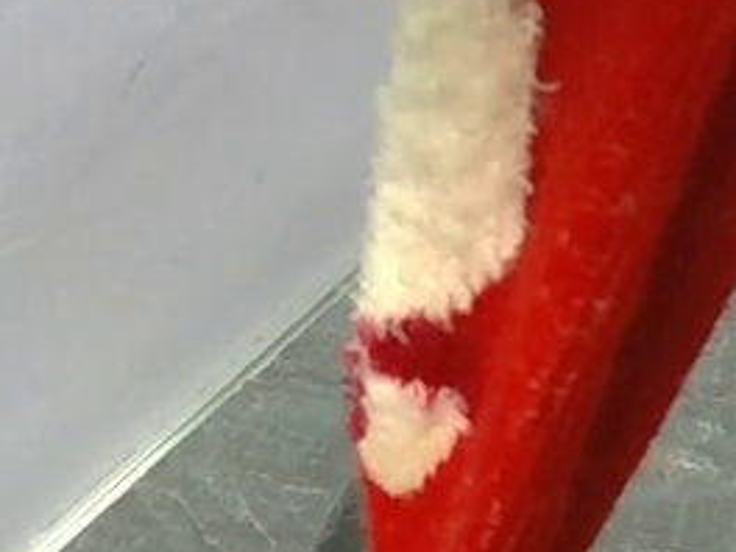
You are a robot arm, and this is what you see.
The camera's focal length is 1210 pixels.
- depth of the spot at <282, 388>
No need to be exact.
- about 660 millimeters
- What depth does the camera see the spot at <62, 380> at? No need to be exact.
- about 711 millimeters
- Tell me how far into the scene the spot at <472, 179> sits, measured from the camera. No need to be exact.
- about 69 millimeters
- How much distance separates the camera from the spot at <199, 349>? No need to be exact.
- about 749 millimeters
